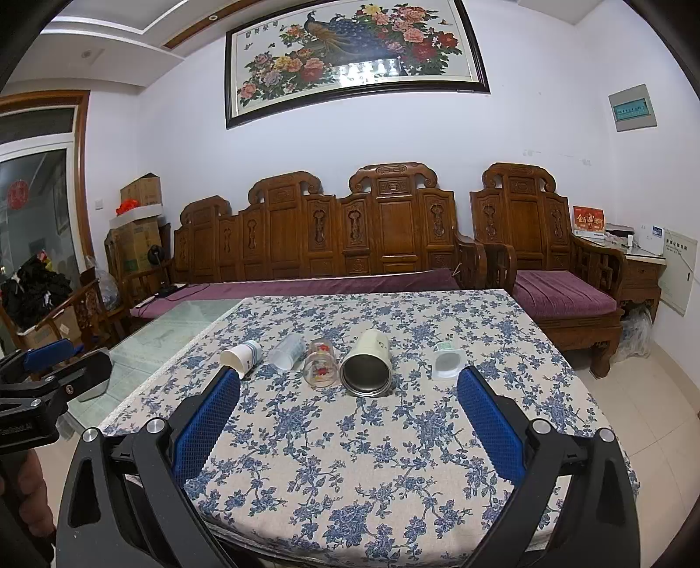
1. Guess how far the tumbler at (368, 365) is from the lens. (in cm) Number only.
46.8
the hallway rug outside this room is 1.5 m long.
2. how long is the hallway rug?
1.5 m
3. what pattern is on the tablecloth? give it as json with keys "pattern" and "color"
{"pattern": "floral", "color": "blue"}
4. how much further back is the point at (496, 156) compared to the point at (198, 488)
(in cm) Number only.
103.6
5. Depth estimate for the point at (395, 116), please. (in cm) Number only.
136.7
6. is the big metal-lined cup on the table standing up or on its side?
it's lying on its side.
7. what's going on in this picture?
a gripper is held over a cloth-covered table with a row of cups and containers lying on it, in a room with carved wooden seats and a big framed peacock picture on the wall.
